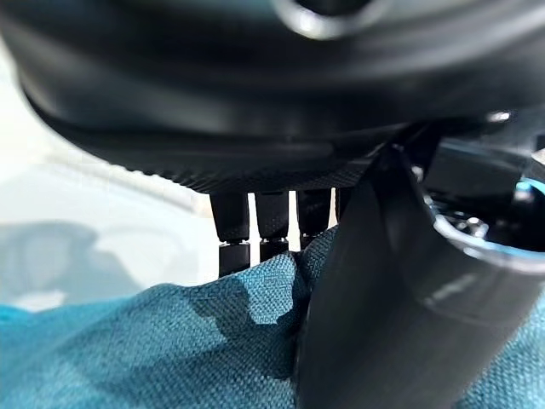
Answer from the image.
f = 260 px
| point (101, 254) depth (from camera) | 22.1 centimetres. |
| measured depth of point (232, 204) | 11.7 centimetres. |
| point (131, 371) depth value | 6.9 centimetres. |
